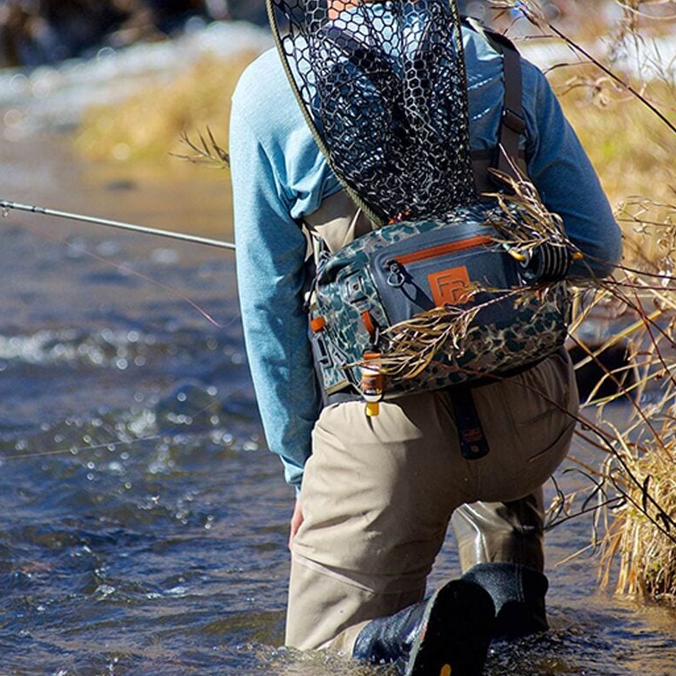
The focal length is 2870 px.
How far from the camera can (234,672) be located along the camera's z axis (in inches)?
260

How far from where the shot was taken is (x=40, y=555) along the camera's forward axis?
8.52m

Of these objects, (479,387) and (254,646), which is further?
(254,646)

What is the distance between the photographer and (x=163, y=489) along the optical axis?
9.82m

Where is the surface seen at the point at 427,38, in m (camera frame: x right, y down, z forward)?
(0.18, -0.59, 5.70)

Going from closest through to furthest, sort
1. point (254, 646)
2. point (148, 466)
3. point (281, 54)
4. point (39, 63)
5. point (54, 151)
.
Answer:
1. point (281, 54)
2. point (254, 646)
3. point (148, 466)
4. point (54, 151)
5. point (39, 63)

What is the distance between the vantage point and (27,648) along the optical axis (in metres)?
7.04

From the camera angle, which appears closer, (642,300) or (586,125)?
(642,300)

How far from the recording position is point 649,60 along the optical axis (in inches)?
280

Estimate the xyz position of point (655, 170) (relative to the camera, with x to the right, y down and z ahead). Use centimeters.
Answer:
(161, -85, 1456)

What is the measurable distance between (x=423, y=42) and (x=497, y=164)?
34cm

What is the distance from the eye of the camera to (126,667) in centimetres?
673

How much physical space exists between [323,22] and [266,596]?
240 cm

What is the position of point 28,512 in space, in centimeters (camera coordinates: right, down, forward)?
(-100, 56, 927)

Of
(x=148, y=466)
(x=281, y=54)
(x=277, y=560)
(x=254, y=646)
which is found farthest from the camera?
(x=148, y=466)

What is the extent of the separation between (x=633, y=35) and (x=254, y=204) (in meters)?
1.57

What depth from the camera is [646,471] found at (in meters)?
7.21

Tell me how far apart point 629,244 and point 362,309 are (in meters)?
2.57

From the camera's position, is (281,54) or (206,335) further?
(206,335)

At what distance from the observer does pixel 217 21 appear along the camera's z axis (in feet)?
122

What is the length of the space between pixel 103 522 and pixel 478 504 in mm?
2624

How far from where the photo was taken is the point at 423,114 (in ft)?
18.6

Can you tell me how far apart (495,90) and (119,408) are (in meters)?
5.92
